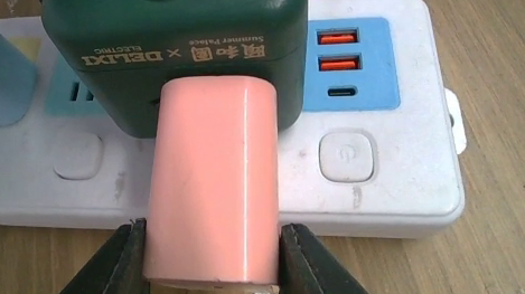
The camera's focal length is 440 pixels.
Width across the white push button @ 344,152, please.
About 1.5 centimetres.
